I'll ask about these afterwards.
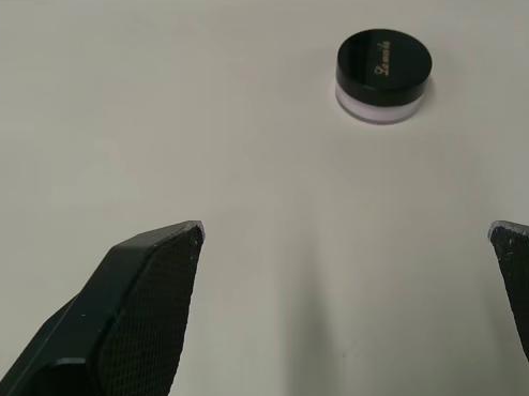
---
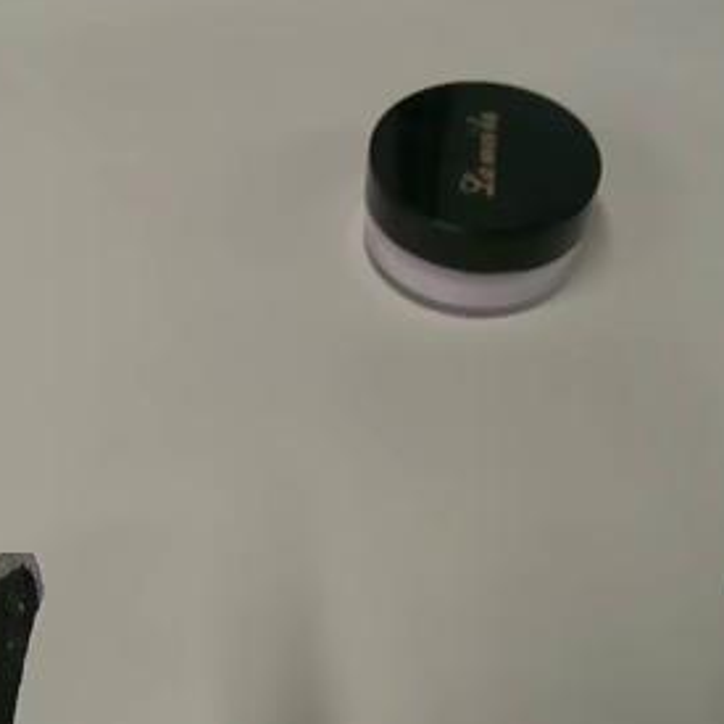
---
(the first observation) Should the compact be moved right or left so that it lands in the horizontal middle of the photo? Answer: left
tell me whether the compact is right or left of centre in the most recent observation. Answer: right
